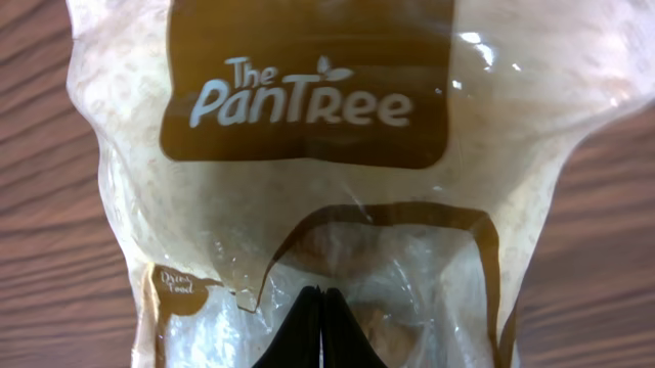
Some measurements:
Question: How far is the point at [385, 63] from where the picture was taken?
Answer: 9.5 cm

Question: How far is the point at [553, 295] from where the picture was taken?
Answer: 10.8 cm

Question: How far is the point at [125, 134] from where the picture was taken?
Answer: 10.8 cm

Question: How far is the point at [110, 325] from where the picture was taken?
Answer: 13.2 cm

